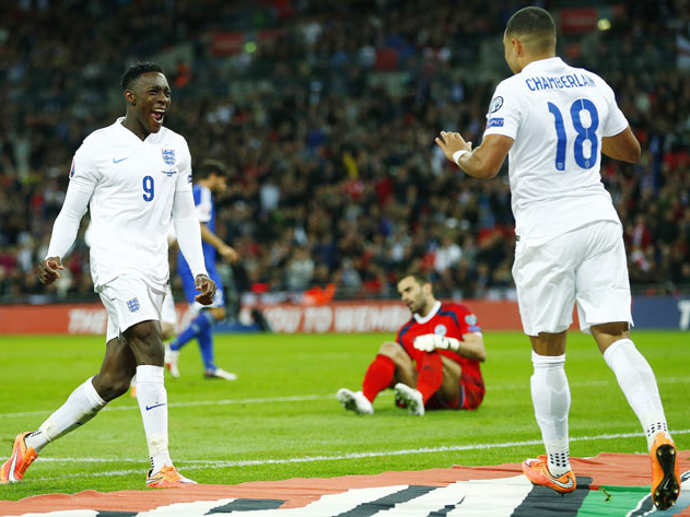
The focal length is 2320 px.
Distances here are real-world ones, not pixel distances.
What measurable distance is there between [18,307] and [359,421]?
3965 centimetres

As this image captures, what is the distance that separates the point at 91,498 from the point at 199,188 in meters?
16.0

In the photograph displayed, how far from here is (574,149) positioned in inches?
453

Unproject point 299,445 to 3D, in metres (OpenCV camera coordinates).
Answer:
(-0.33, 1.35, 16.75)

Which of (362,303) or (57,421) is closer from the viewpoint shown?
(57,421)

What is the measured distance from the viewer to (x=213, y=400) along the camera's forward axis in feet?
79.0

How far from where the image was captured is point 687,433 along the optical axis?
1724 cm

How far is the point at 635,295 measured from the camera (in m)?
51.5

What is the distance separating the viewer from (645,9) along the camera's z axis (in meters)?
63.7

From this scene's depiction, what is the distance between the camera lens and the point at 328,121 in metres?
66.9

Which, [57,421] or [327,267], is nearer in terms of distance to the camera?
[57,421]

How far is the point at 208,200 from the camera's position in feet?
88.9

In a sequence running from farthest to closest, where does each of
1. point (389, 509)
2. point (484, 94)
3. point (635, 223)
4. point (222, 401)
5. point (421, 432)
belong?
1. point (484, 94)
2. point (635, 223)
3. point (222, 401)
4. point (421, 432)
5. point (389, 509)

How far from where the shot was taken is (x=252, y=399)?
24.3 meters

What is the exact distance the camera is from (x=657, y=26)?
62780 mm

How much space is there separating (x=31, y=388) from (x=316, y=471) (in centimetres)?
1417

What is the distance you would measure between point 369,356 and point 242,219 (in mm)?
22485

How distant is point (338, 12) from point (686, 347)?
38.5 metres

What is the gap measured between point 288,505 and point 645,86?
49324mm

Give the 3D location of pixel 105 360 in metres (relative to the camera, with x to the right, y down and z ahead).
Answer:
(-1.40, 0.60, 13.57)

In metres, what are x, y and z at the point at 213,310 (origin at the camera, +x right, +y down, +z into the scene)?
(-1.63, 0.65, 28.74)

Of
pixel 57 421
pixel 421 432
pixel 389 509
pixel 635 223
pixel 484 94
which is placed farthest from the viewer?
pixel 484 94
